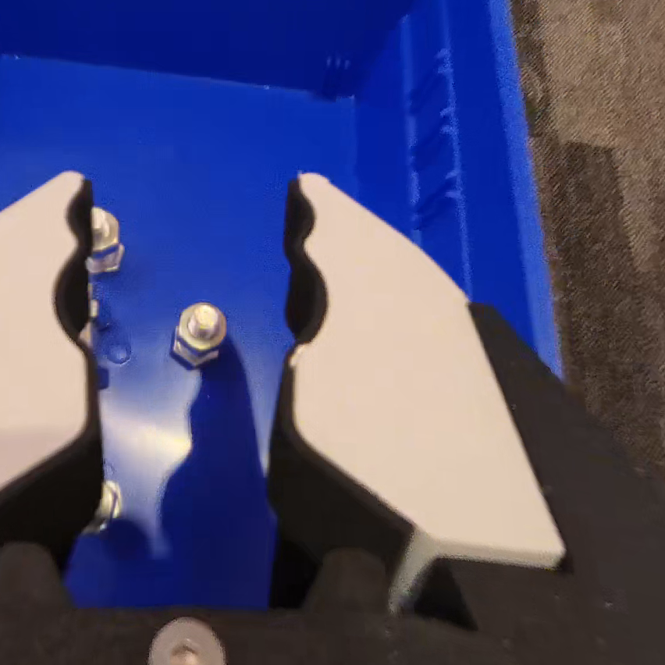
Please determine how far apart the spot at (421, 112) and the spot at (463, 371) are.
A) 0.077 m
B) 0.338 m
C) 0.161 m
C
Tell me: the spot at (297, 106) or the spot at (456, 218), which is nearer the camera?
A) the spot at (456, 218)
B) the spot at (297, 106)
A
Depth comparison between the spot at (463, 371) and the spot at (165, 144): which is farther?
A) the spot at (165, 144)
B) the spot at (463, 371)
A
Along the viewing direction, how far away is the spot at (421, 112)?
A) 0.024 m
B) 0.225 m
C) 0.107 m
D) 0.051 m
B
